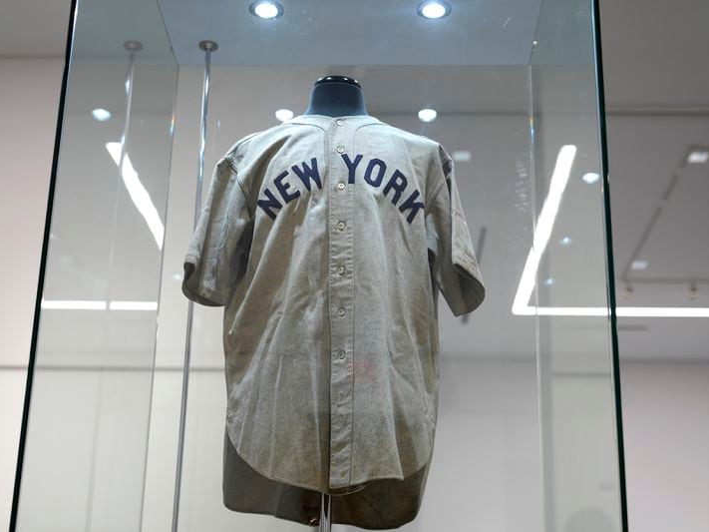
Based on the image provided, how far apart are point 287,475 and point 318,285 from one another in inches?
16.1

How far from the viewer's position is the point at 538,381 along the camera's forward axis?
7.89 ft

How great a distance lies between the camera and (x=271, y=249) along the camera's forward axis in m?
2.10

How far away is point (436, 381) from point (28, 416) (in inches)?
34.8

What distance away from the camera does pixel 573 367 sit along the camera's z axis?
221cm

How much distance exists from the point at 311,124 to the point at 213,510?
97 centimetres

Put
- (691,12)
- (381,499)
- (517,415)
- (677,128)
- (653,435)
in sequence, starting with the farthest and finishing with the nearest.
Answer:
(653,435) → (677,128) → (691,12) → (517,415) → (381,499)

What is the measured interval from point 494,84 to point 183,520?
1412mm

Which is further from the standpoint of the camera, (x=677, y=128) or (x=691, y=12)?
(x=677, y=128)

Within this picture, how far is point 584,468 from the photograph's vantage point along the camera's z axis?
211 centimetres

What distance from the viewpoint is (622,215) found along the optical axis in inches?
194

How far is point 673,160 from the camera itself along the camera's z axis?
14.9ft

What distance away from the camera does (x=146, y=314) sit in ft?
8.24

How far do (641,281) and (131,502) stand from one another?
145 inches

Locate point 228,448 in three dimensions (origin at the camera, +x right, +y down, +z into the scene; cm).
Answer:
(-28, 40, 206)

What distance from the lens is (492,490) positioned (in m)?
2.39

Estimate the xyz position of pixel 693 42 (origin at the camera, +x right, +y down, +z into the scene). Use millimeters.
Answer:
(1373, -905, 3822)

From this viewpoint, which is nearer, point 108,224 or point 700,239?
point 108,224

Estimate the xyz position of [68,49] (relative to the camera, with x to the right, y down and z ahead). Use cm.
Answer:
(-69, -52, 227)

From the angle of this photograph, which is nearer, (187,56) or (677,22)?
(187,56)

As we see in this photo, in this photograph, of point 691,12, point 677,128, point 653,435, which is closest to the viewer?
point 691,12

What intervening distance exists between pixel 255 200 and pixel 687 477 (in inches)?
174

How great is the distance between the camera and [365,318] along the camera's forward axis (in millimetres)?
2014
